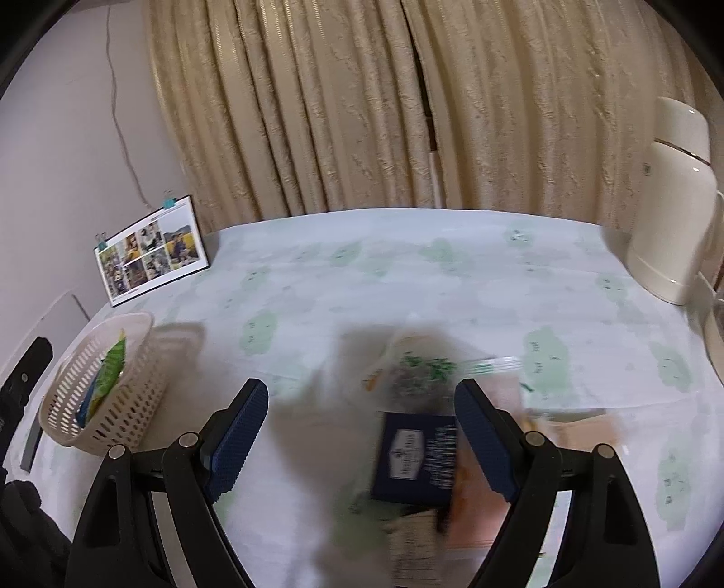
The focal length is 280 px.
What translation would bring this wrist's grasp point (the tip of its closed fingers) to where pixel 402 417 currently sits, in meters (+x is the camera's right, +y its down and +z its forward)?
(0.024, 0.029, 0.024)

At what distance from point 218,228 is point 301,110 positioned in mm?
694

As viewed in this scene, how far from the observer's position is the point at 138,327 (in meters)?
0.198

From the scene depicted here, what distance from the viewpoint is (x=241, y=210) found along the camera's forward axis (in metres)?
0.988

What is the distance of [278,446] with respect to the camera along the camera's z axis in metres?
0.172

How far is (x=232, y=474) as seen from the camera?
2.67 inches

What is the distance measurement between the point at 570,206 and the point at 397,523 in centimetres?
95.1

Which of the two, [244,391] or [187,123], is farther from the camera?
[187,123]

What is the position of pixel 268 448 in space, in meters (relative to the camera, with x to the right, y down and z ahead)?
(-0.065, 0.100, 0.171)

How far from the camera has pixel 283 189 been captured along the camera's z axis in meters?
0.892

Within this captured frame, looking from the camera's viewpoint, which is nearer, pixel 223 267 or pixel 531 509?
pixel 531 509

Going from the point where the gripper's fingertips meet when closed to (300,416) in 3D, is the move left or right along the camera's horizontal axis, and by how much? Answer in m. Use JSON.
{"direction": "left", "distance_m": 0.045}

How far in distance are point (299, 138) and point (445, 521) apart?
2.987 feet

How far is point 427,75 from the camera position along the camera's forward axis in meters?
0.539

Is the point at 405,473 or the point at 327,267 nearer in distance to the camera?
the point at 405,473

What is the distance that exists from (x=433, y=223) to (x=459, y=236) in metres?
0.042

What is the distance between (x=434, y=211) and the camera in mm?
372

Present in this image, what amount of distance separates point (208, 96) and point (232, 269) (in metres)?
0.795

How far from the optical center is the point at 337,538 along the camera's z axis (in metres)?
0.116

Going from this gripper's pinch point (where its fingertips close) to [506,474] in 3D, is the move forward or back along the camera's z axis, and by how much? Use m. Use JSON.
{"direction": "back", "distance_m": 0.070}

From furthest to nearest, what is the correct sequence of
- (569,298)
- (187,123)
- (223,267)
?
(187,123), (223,267), (569,298)

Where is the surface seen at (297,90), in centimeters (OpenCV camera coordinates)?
(-18.3, -63.2, 61.4)

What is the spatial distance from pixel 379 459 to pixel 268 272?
31.3cm

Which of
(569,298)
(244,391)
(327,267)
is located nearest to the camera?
(244,391)

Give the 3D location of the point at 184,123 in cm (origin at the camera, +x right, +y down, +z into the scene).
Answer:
(-73.6, -76.7, 79.5)

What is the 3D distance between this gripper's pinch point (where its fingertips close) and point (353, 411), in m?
0.069

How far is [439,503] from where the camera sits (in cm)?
11.5
